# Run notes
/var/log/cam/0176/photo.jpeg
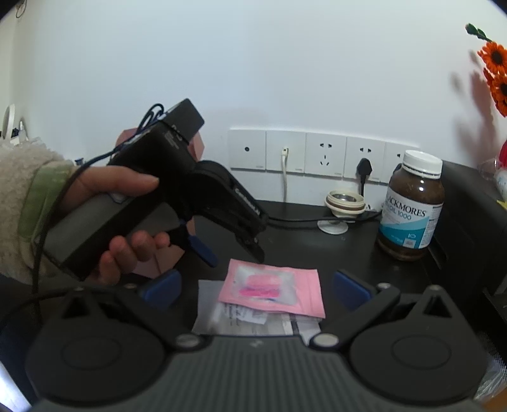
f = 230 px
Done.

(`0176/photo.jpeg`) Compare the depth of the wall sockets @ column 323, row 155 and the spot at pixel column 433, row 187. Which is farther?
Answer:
wall sockets @ column 323, row 155
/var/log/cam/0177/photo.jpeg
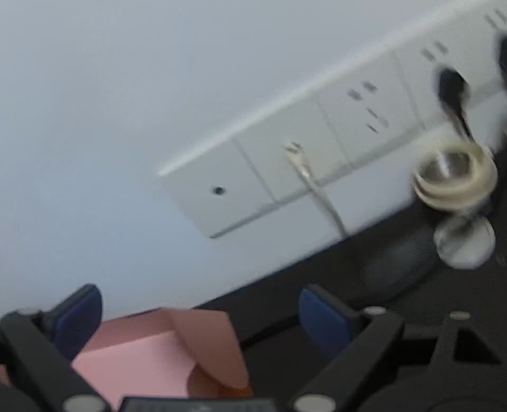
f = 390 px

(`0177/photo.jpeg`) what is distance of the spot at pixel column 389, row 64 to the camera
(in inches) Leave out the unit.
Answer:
11.7
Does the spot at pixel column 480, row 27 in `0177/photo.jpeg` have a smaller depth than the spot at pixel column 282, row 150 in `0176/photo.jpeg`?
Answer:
Yes
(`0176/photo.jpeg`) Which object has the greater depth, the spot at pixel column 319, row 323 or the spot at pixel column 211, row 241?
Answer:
spot at pixel column 211, row 241
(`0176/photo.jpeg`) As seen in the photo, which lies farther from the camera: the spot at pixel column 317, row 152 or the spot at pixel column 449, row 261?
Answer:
spot at pixel column 317, row 152
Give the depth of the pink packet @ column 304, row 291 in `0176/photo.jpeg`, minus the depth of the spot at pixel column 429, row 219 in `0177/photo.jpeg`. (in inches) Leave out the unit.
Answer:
-2.2
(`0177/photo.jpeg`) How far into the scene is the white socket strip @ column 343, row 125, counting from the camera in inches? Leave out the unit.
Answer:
12.7
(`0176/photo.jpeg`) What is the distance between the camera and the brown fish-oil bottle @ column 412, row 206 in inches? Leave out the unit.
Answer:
11.1
